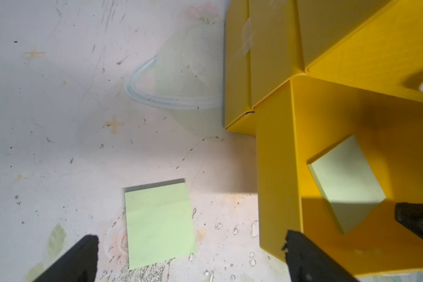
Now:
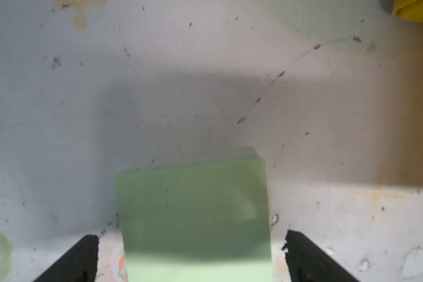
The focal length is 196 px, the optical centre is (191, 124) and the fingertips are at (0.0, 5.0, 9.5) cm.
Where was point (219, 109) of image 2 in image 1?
[168, 163]
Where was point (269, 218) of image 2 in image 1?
[192, 210]
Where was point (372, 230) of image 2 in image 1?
[235, 213]
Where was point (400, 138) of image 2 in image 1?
[239, 173]
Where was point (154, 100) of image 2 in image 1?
[142, 160]
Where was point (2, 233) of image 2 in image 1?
[62, 227]
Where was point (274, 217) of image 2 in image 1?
[194, 209]
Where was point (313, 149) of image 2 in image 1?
[206, 178]
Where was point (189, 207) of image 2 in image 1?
[157, 205]
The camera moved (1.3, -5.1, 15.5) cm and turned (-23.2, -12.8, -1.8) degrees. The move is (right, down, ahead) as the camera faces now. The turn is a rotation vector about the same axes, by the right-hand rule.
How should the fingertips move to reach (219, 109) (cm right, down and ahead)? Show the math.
Match in image 1: (168, 163)
Lens distortion: small, but non-square pixels can throw off triangulation
Depth ≈ 10.3 cm
Right of the camera = (x - centre x) × depth / focal length = (219 - 191) × 10.3 / 196 = 1.5 cm
Down from the camera = (y - centre y) × depth / focal length = (109 - 124) × 10.3 / 196 = -0.8 cm
From the fingertips = (right, down, depth) - fingertips = (1.5, -0.8, 10.3) - (0.0, 5.0, 9.5) = (1.5, -5.8, 0.8) cm
Between the fingers? no
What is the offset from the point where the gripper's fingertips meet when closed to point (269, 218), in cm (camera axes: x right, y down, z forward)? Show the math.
Match in image 1: (192, 210)
Lens distortion: small
With the camera's turn undone = (192, 210) rotated by (23.2, 12.8, 1.8) degrees = (234, 127)
Shift in y = 127 - 218 = -91 px
Pixels from centre = 127 - 124 = 3 px
Depth = (focal length × move down - pixels from centre × move ahead) / shift = (196 × (-5.1) - 3 × 15.5) / (-91) = (-999.6 - 46.5) / (-91) = -1046.1 / (-91) = 11.5 cm
Right of the camera ≈ 4.6 cm
Down from the camera ≈ 5.1 cm
From the fingertips = (right, down, depth) - fingertips = (4.6, 5.1, 11.5) - (0.0, 5.0, 9.5) = (4.6, 0.1, 2.0) cm
Between the fingers? no
